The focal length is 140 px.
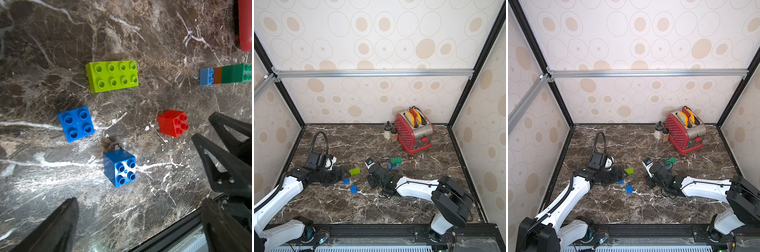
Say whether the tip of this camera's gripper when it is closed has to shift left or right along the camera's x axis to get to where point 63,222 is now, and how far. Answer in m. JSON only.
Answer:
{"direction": "left", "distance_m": 0.043}

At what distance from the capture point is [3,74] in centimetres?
14.5

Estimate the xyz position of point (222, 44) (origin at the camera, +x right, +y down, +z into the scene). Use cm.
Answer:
(23.5, -18.7, 32.4)

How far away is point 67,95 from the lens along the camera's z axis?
0.572ft

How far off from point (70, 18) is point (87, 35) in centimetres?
2.2

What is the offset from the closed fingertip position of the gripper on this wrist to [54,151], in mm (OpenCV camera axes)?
(-93, -22, 82)

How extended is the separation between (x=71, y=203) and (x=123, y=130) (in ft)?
0.45

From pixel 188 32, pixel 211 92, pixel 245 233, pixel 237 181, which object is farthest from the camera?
pixel 211 92

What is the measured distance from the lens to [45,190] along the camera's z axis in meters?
0.18

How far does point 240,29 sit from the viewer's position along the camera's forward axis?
324mm

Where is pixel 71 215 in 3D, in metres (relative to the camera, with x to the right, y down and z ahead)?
(-0.033, 0.052, 0.090)

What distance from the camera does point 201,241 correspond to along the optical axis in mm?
410

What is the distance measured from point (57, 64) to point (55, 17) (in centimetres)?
4.4

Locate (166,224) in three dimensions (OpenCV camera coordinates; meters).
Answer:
(0.094, 0.209, 0.314)

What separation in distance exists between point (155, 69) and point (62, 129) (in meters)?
0.17

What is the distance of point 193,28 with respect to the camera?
0.27m

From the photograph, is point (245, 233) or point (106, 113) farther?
point (106, 113)

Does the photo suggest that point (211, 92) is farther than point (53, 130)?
Yes

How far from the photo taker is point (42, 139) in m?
0.17

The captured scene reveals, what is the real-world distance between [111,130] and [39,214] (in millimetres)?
127

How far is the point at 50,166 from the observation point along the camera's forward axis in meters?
0.18

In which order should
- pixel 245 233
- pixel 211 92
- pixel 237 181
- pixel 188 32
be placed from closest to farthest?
pixel 245 233 < pixel 237 181 < pixel 188 32 < pixel 211 92

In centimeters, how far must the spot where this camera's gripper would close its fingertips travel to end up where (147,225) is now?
23.4

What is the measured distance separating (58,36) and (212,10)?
321 mm

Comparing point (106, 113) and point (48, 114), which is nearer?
point (48, 114)

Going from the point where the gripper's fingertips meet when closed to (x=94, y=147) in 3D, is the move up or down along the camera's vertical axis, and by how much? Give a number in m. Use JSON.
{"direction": "up", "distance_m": 0.022}

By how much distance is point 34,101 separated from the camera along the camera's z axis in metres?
0.16
